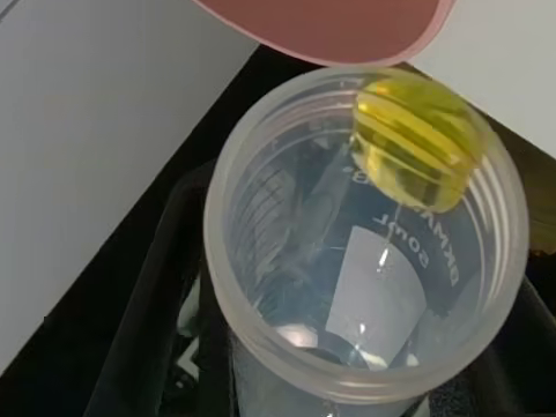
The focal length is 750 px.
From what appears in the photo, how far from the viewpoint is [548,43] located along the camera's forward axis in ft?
0.972

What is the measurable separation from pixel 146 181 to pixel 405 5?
1.701 ft

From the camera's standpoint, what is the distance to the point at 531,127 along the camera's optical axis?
35.5 centimetres

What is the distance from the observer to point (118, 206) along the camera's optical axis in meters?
0.690

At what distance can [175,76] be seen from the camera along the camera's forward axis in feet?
2.048

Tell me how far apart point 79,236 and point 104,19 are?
23.5 centimetres

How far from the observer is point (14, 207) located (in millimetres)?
520

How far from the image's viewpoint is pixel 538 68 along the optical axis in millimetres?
313

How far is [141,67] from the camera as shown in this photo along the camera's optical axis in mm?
564

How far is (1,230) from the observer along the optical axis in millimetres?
520

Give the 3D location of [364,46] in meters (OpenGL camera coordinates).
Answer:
(0.026, 0.049, -0.225)

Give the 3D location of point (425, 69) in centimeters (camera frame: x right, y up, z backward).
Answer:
(7.3, 6.8, -36.9)

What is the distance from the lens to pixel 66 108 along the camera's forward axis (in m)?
0.503

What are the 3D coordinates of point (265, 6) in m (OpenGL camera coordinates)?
(-0.004, 0.069, -0.255)
